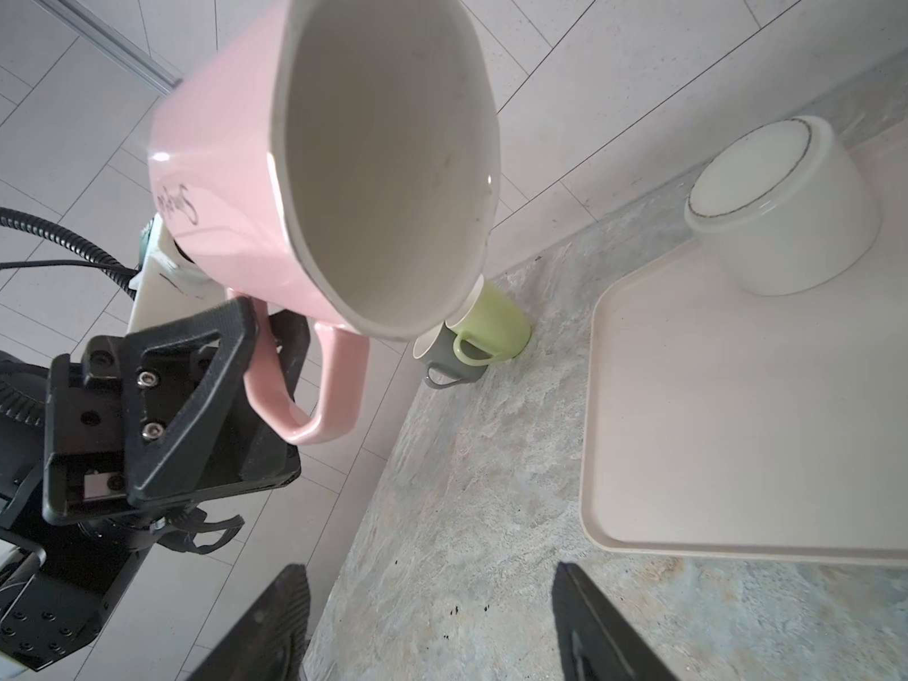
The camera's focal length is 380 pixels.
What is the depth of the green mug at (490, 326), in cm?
50.5
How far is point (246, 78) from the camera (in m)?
0.077
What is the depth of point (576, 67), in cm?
41.7
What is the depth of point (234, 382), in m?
0.142
